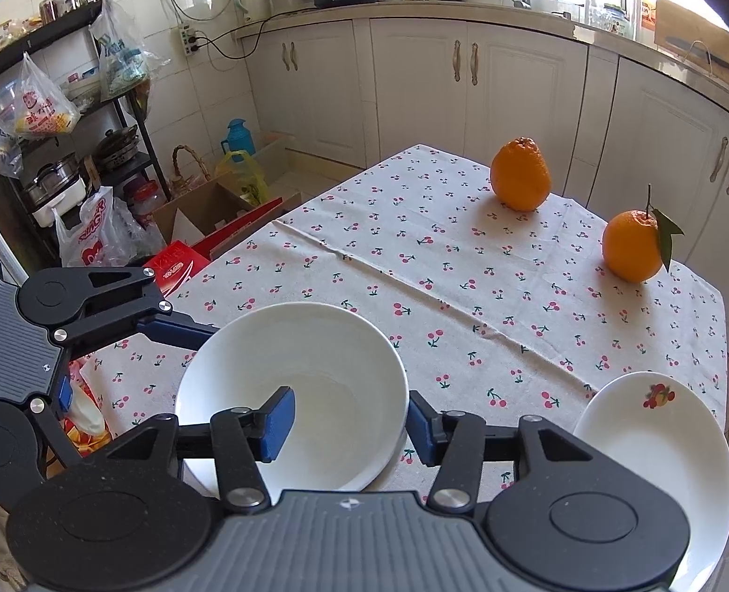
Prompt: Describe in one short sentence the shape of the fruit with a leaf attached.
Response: The fruit with a leaf is roughly round, like a ball.

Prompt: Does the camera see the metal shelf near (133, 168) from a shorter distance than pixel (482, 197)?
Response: No.

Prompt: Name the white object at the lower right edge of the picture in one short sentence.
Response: It is a white plate with a small floral design on its rim.

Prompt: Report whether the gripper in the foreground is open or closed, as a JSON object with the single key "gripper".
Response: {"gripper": "open"}

